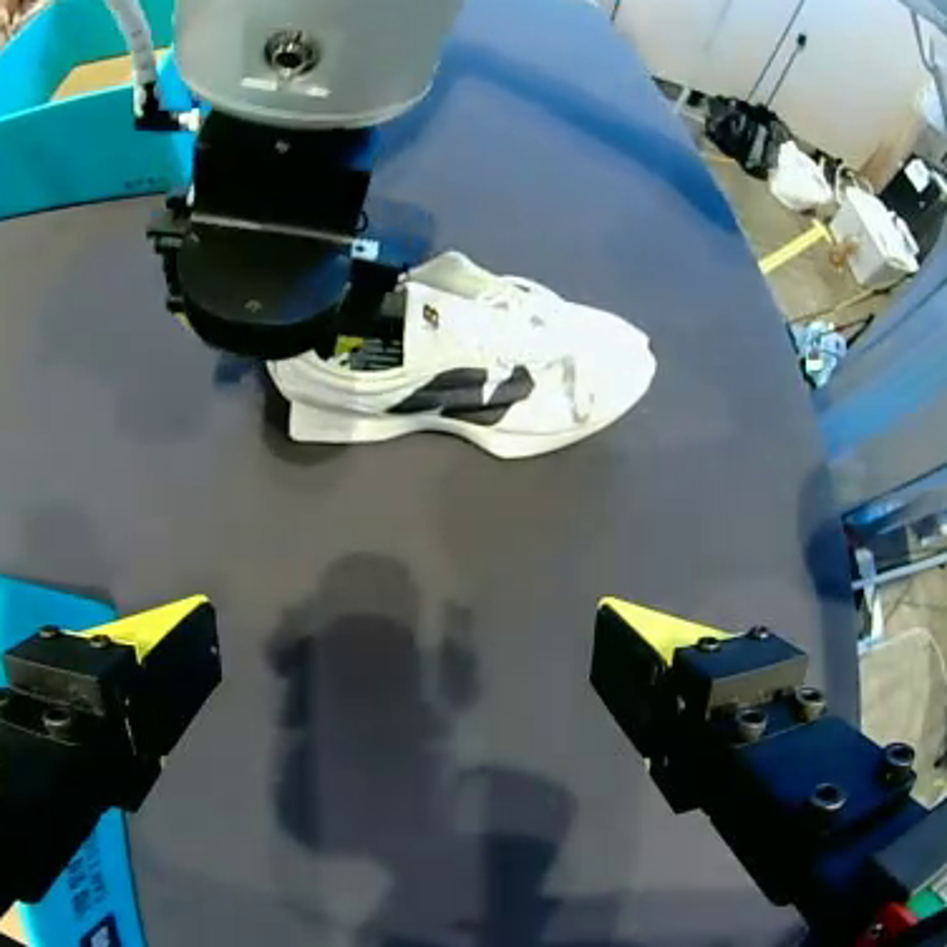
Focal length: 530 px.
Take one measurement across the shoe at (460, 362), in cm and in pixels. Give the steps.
Actual span ≈ 12.1 cm
Edge pixels: (455, 433), (469, 260)
Span in pixels = √((469 - 455)² + (433 - 260)²) = 174 px
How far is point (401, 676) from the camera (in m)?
0.323
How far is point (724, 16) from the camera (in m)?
1.493
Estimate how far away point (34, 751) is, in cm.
4.6
